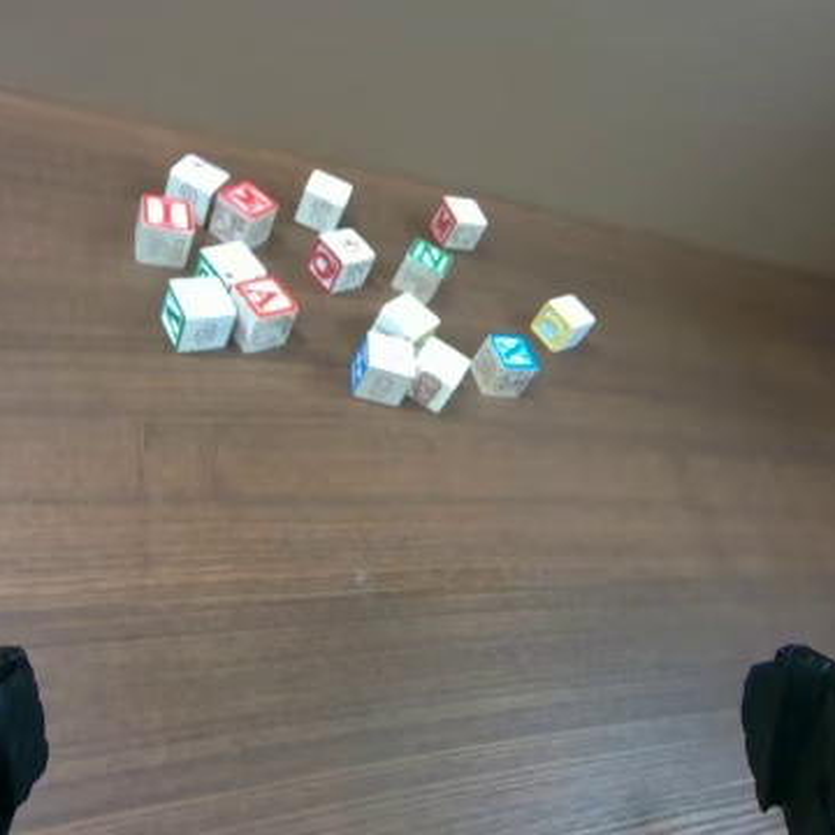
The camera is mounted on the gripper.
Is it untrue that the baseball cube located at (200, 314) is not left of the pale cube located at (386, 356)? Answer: yes
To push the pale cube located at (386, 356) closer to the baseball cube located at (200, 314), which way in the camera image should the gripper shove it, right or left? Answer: left
